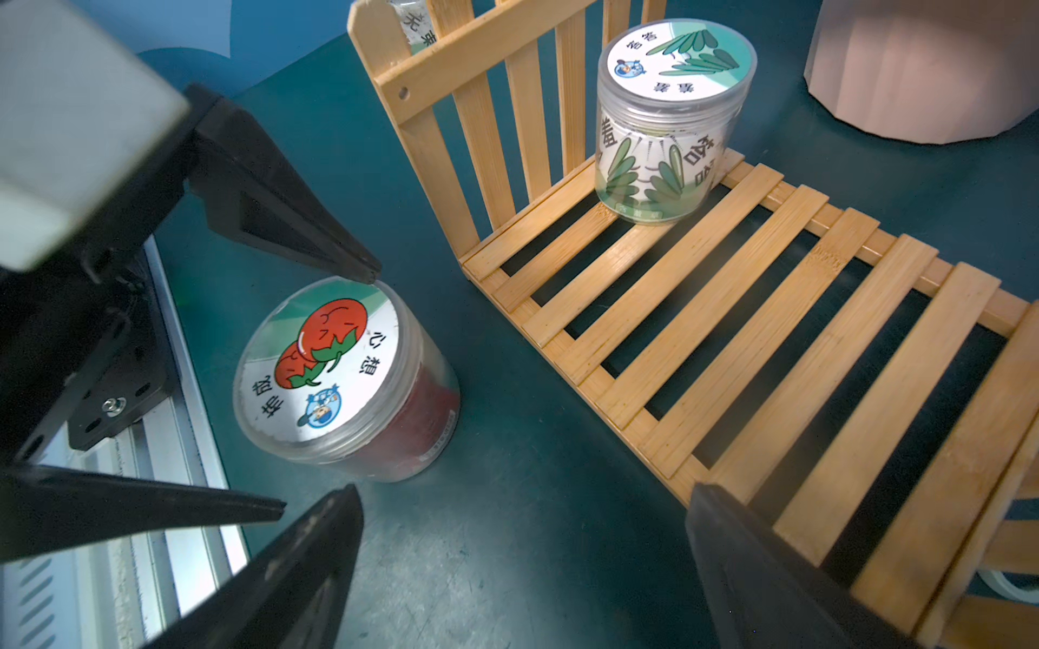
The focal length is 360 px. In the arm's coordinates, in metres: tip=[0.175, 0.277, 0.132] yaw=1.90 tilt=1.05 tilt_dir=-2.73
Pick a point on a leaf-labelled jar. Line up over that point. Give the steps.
Leaf-labelled jar: pixel (669, 130)
Going straight down, the gripper lands at: (552, 537)
Offset right in the image ~ 0.079 m
Offset up in the image ~ 0.179 m
Image right, in the arm's axes = (cos(yaw), sin(yaw)) = (cos(1.90), sin(1.90)) = (-0.323, 0.946)
Image up, in the arm's axes = (-sin(yaw), cos(yaw)) = (-0.946, -0.323)
Move = offset right * image right + offset up * image up = 0.079 * (-0.323, 0.946) + 0.179 * (-0.946, -0.323) = (-0.195, 0.017) m
Goal = tip + move = (0.175, 0.277) + (-0.195, 0.017) = (-0.020, 0.294) m
Distance to move = sqrt((-0.195)**2 + 0.017**2) = 0.196 m
Already lined up (within 0.02 m)? 0.196 >= 0.02, so no
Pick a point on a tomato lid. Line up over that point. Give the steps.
Tomato lid: pixel (323, 371)
Going straight down, the gripper lands at: (552, 537)
Offset right in the image ~ -0.093 m
Offset up in the image ~ 0.054 m
Image right, in the arm's axes = (cos(yaw), sin(yaw)) = (cos(1.90), sin(1.90)) = (-0.323, 0.946)
Image up, in the arm's axes = (-sin(yaw), cos(yaw)) = (-0.946, -0.323)
Move = offset right * image right + offset up * image up = -0.093 * (-0.323, 0.946) + 0.054 * (-0.946, -0.323) = (-0.021, -0.105) m
Goal = tip + move = (0.175, 0.277) + (-0.021, -0.105) = (0.154, 0.172) m
Distance to move = sqrt((-0.021)**2 + (-0.105)**2) = 0.107 m
Already lined up (within 0.02 m)? 0.107 >= 0.02, so no
